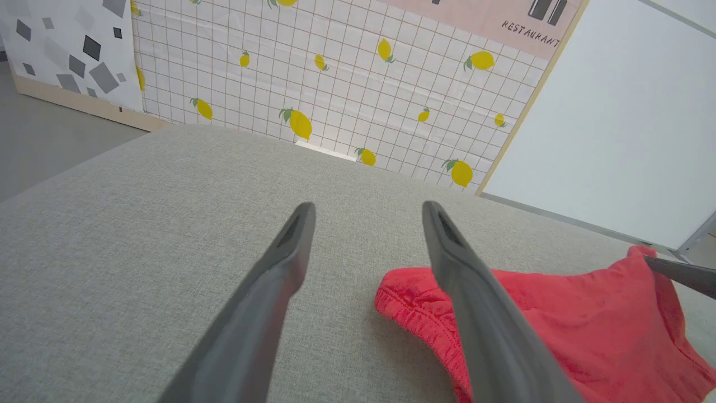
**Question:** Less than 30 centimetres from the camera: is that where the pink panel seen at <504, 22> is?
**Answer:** no

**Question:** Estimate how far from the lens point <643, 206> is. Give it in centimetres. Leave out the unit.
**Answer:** 110.2

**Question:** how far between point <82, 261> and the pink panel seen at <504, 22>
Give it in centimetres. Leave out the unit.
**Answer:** 96.1

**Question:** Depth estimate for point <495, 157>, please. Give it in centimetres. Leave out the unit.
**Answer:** 92.0

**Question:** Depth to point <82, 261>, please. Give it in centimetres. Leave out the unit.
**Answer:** 19.6

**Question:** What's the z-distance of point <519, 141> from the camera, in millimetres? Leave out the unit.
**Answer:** 1014

